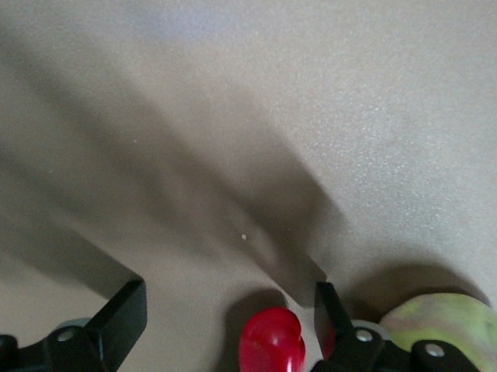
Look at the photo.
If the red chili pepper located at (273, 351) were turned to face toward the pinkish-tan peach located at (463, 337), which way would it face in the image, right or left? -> right
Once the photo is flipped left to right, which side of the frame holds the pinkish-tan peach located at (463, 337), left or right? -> left
